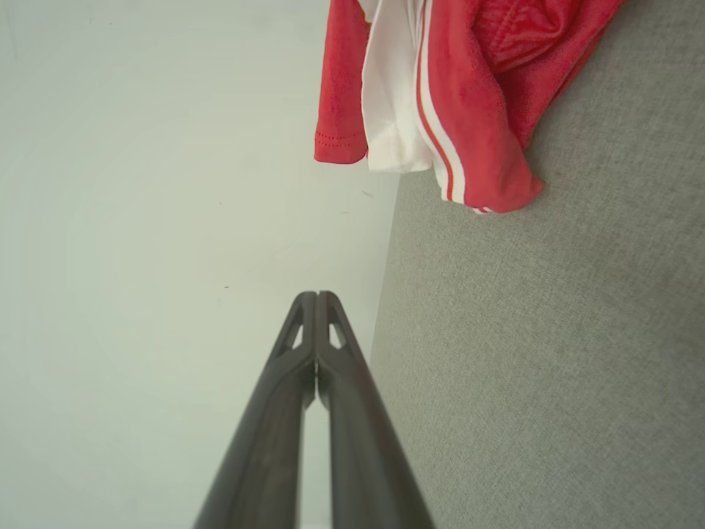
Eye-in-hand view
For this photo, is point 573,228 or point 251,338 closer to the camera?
The closer one is point 573,228.
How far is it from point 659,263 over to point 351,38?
About 16.5cm apart.
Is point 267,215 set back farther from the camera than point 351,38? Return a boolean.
True
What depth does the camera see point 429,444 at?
I'd say 31.2cm.
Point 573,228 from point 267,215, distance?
Straight line: 47.2cm.
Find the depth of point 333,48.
The depth is 18.5cm.
